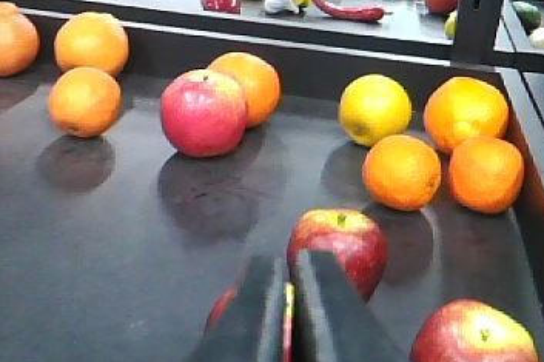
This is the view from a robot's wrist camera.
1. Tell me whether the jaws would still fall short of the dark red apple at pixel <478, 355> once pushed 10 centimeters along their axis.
yes
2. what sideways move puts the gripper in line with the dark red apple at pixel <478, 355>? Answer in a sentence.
Lining my fingers up with the dark red apple at pixel <478, 355> takes a sideways move of 11.1 centimeters to the right.
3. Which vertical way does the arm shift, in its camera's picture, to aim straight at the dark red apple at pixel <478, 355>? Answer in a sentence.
Going by the hand-eye camera, the hand must shift toward the dark red apple at pixel <478, 355> down.
